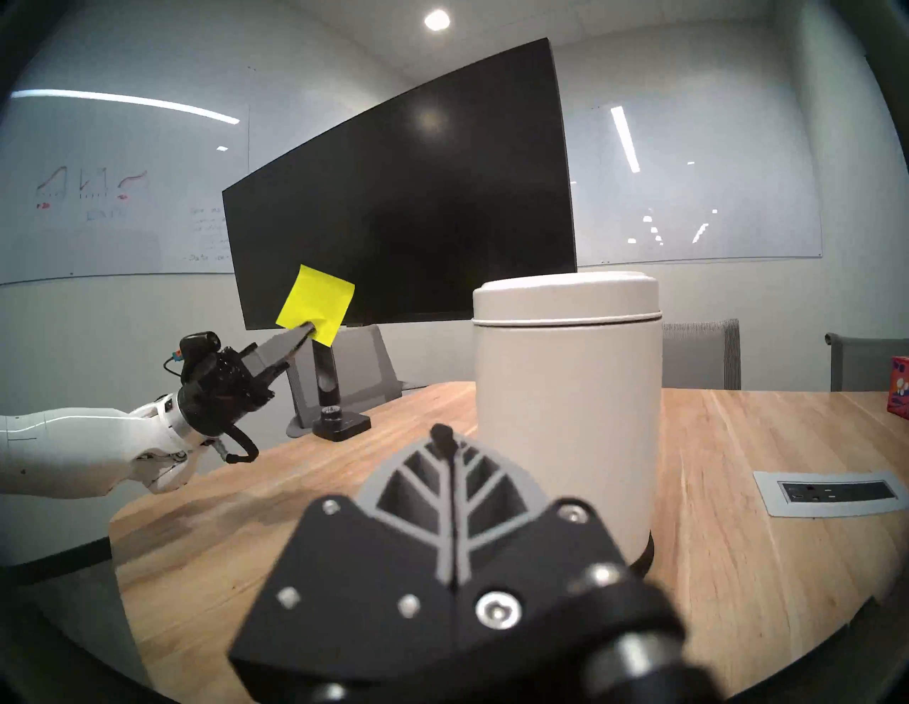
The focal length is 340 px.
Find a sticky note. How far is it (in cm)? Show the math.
Pixel: (320, 297)
Opposite edges: (289, 293), (343, 316)
Span in pixels = sqrt((343 - 289)**2 + (316 - 293)**2) = 59 px
Real span ~ 6.8 cm
Distance from the camera = focal length * real span / span in pixels = 340 * 6.8 / 59 = 39.2 cm
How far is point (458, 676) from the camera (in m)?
0.039
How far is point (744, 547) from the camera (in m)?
0.280
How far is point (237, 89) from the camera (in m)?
1.638
